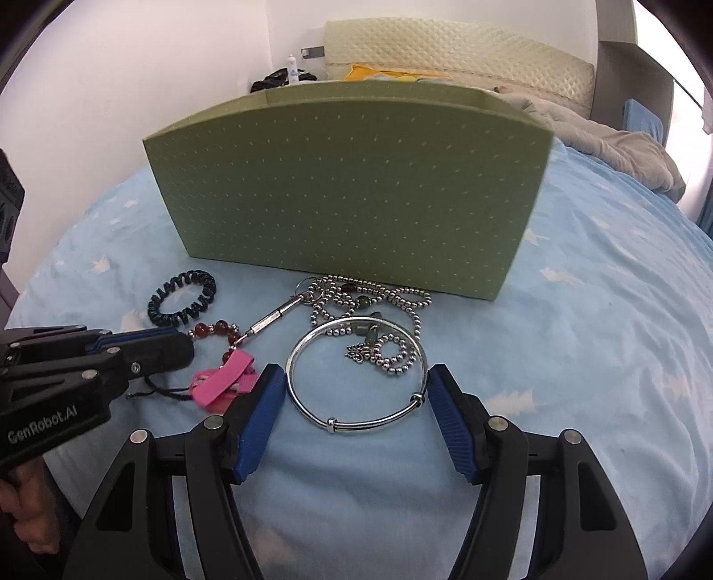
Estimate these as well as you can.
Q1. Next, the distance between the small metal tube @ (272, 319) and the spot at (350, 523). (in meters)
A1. ~0.109 m

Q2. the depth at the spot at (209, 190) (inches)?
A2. ~5.6 in

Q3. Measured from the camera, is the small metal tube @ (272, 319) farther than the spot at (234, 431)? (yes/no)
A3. Yes

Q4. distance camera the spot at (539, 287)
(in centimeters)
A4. ~15.9 cm

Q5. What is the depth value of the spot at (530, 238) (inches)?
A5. ~7.8 in

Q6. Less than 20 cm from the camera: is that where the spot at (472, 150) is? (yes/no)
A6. Yes

